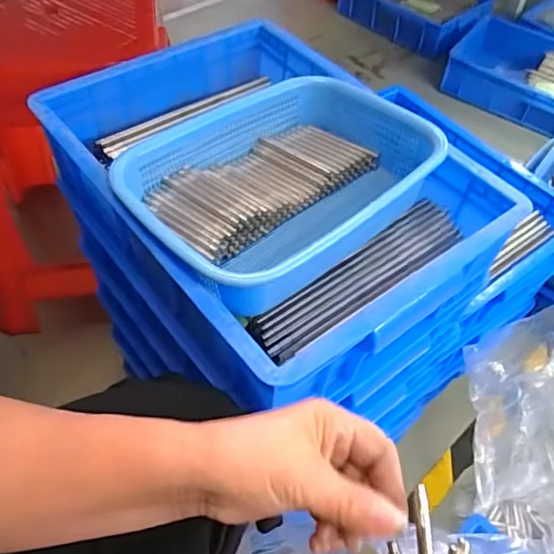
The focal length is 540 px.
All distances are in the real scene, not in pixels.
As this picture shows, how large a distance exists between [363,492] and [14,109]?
24.28 inches

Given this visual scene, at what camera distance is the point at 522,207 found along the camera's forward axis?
0.494 m

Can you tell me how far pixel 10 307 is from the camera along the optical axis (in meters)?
0.937

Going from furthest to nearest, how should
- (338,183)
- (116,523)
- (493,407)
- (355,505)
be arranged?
(493,407) > (338,183) > (116,523) > (355,505)

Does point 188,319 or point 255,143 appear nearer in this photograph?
point 188,319

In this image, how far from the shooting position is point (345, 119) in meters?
0.593

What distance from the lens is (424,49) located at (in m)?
1.650

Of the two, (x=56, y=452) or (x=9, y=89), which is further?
(x=9, y=89)

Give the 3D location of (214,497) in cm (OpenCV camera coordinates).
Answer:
(-3.4, 12.1, 29.9)

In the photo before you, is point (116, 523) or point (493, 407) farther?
point (493, 407)

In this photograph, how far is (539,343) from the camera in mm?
953

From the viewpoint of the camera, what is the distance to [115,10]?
764 mm

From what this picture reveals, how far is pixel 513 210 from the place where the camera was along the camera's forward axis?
48.7cm

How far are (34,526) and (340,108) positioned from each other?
18.69 inches

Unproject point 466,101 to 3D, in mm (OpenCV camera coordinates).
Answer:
(521, -485, 1496)

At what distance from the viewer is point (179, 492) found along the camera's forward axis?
11.99 inches

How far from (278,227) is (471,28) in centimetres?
136.5

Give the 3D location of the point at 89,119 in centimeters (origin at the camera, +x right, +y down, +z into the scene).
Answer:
(-20.0, -16.8, 58.2)

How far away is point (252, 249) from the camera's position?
0.520 meters

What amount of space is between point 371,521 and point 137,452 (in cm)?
13.3

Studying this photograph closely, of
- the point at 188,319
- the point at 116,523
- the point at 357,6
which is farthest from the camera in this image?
the point at 357,6

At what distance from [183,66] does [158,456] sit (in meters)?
0.476

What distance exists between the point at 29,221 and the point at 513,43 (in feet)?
4.611
